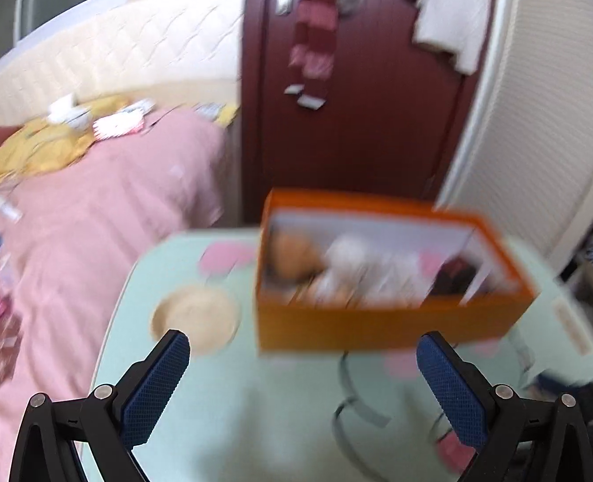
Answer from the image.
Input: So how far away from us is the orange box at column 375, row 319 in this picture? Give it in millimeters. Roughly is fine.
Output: about 166 mm
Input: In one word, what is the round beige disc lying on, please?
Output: Table
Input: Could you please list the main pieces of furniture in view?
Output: A bed and a table
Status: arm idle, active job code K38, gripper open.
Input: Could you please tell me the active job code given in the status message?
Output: K38
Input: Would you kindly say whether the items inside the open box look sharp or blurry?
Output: Blurry
